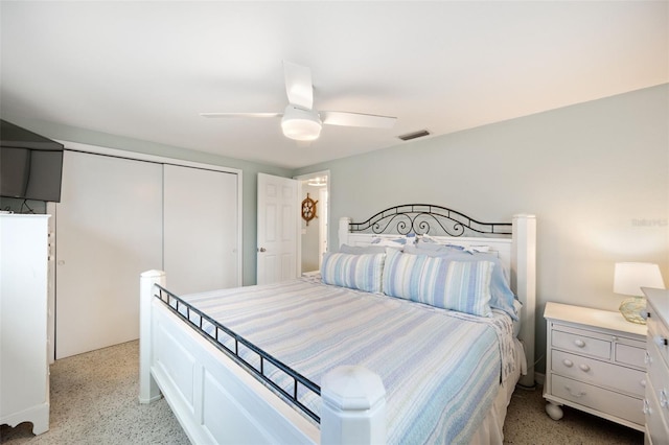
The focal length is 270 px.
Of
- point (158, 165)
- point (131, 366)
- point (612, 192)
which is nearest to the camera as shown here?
point (612, 192)

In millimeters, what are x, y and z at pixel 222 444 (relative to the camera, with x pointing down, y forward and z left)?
(941, 1147, 476)

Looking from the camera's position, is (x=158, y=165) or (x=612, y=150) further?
(x=158, y=165)

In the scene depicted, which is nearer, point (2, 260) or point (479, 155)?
point (2, 260)

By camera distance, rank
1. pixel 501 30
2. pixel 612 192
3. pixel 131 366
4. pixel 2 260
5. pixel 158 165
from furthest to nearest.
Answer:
1. pixel 158 165
2. pixel 131 366
3. pixel 612 192
4. pixel 2 260
5. pixel 501 30

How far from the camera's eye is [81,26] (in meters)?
1.36

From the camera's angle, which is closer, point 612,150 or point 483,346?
point 483,346

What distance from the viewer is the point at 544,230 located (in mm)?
2277

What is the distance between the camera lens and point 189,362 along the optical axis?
1.43 m

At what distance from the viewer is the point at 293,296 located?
2238 mm

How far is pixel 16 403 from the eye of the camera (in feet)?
5.45

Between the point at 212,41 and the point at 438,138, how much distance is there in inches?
90.8

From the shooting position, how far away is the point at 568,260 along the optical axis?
2.16m

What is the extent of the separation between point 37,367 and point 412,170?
3.49 metres

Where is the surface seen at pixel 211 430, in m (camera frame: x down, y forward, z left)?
(0.94, 1.22, 0.56)

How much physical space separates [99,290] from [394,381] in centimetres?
336

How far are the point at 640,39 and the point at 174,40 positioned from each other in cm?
243

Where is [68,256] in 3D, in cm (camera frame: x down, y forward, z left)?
(34, 274, 269)

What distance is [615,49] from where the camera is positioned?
1478 millimetres

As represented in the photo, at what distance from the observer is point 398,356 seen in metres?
1.23

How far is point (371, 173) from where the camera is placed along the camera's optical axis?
3551mm

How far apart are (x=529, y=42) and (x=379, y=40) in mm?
783

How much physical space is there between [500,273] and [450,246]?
1.82 feet
